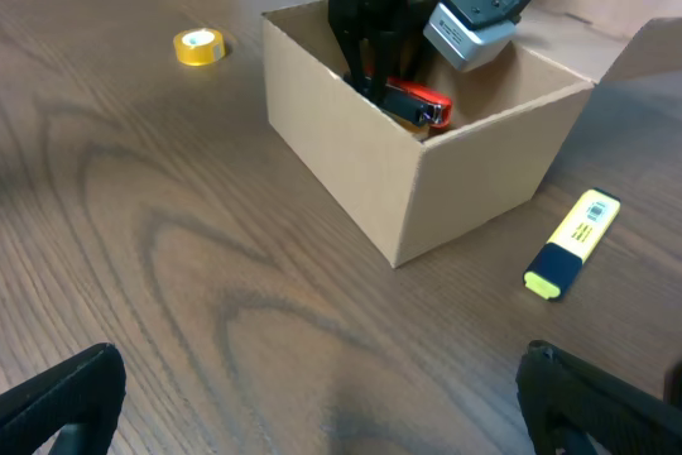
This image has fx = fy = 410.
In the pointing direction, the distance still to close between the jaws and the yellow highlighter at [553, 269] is 149 mm.
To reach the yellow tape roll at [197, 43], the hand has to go left.
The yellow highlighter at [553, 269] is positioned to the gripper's right.
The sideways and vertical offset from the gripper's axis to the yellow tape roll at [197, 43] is 133 mm to the left and 67 mm up.
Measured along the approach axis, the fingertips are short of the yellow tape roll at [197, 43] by 420 mm.
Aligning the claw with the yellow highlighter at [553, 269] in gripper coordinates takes 148 mm to the right and 59 mm down.
